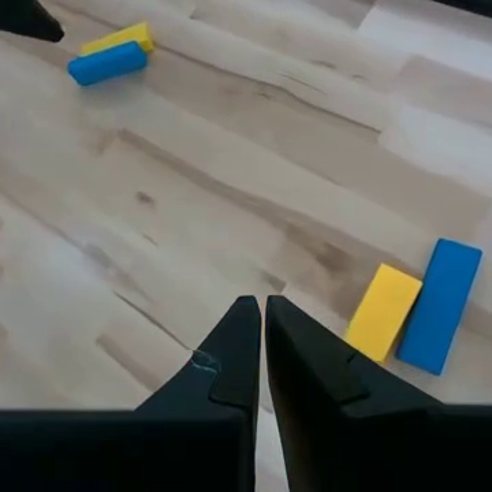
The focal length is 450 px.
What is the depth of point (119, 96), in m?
0.45
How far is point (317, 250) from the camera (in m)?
0.35
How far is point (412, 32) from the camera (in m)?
0.38
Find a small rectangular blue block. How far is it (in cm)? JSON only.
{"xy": [438, 312], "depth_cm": 29.8}
